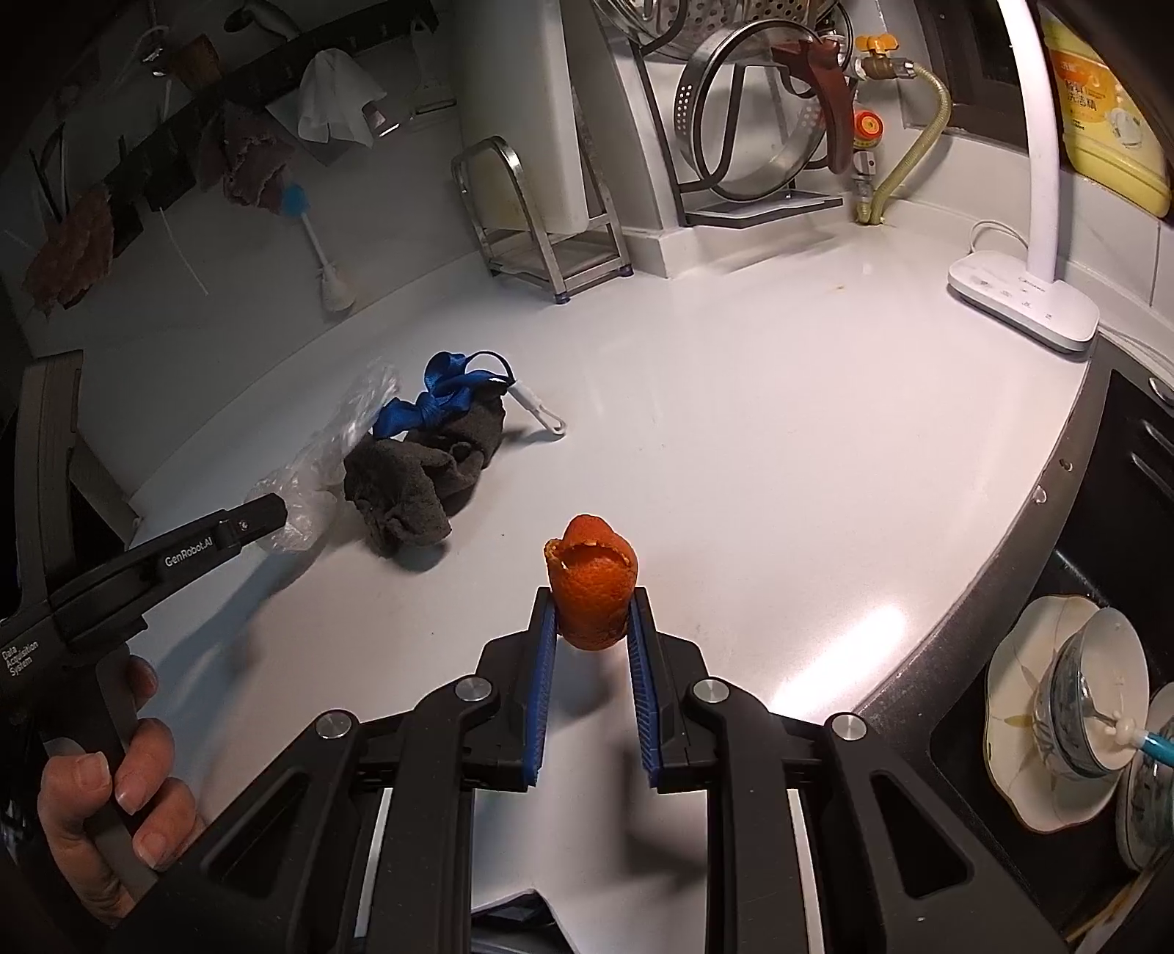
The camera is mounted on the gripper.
Operator: Measure the width of the orange peel from the image. Report lengths in cm. Tell me briefly.
Robot: I'd say 2.1 centimetres.
Operator: Check the length of the orange peel. Report lengths in cm. Tell me briefly.
Robot: It measures roughly 3.5 centimetres.
Operator: what depth is the orange peel at
Report lengths in cm. Tell me briefly.
Robot: It's roughly 10.4 centimetres from the lens.
Operator: i need the depth for the smooth white table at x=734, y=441
Report lengths in cm. Tell me briefly.
Robot: Its depth is about 20.1 centimetres.
Operator: what's the real distance the orange peel at x=591, y=588 to the dark grey terry cloth at x=419, y=485
Report lengths in cm. Tell me briefly.
Robot: It comes to 11.0 centimetres.
